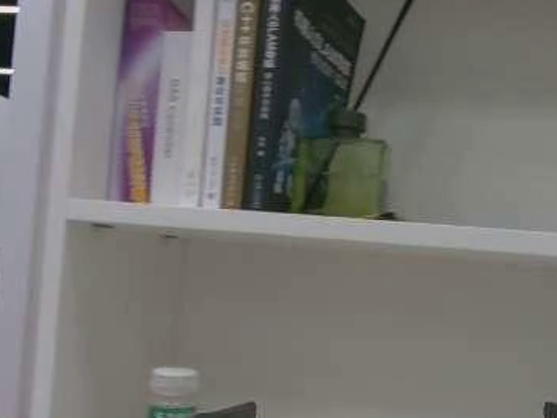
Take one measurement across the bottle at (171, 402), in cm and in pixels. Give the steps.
Physical span ≈ 3.8 cm
Endpoints: (150, 402), (195, 404)
Span in pixels = √((195 - 150)² + (404 - 402)²) = 45 px
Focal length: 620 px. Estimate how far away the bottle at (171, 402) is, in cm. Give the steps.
Distance from the camera = focal length × physical span / span in pixels = 620 × 3.8 / 45 = 52.4 cm
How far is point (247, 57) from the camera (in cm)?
55.9
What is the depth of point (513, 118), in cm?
70.9
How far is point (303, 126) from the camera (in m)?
0.624
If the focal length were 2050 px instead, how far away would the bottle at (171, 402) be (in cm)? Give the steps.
Distance from the camera = focal length × physical span / span in pixels = 2050 × 3.8 / 45 = 173.1 cm
